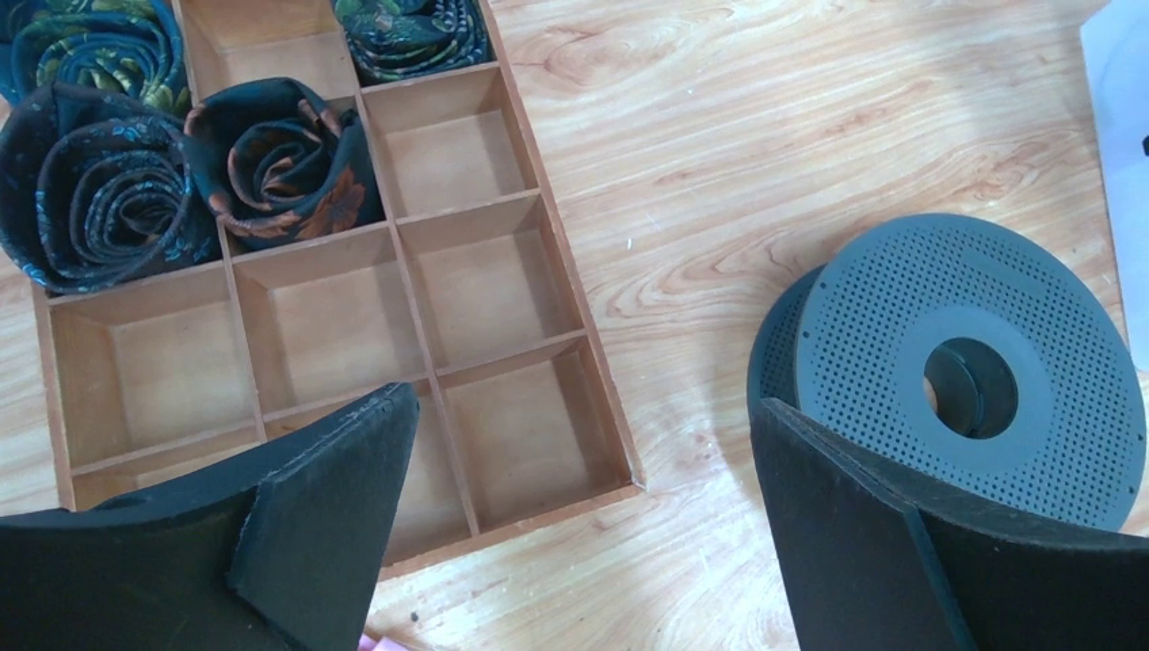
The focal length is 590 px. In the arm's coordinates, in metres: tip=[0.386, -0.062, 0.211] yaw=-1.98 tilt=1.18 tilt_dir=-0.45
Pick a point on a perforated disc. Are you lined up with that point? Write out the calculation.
Perforated disc: at (943, 301)
Going straight down, the gripper lands at: (553, 464)
Gap right in the image ~ 0.208 m
Gap up in the image ~ 0.088 m
Image right, in the arm's axes = (cos(yaw), sin(yaw)) = (cos(-1.98), sin(-1.98)) = (-0.398, -0.917)
Image up, in the arm's axes = (-sin(yaw), cos(yaw)) = (0.917, -0.398)
Move = gap right * image right + gap up * image up = 0.208 * (-0.398, -0.917) + 0.088 * (0.917, -0.398) = (-0.002, -0.226) m
New position = tip + move = (0.386, -0.062) + (-0.002, -0.226) = (0.384, -0.288) m
Distance to move = sqrt((-0.002)**2 + (-0.226)**2) = 0.226 m
Lined up (within 0.02 m)? 0.226 >= 0.02, so no
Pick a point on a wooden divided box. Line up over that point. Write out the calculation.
Wooden divided box: at (201, 358)
Going straight down, the gripper lands at: (553, 464)
Gap right in the image ~ -0.200 m
Gap up in the image ~ 0.052 m
Image right, in the arm's axes = (cos(yaw), sin(yaw)) = (cos(-1.98), sin(-1.98)) = (-0.398, -0.917)
Image up, in the arm's axes = (-sin(yaw), cos(yaw)) = (0.917, -0.398)
Move = gap right * image right + gap up * image up = -0.200 * (-0.398, -0.917) + 0.052 * (0.917, -0.398) = (0.127, 0.163) m
New position = tip + move = (0.386, -0.062) + (0.127, 0.163) = (0.513, 0.101) m
Distance to move = sqrt(0.127**2 + 0.163**2) = 0.207 m
Lined up to begin with (within 0.02 m)? 0.207 >= 0.02, so no
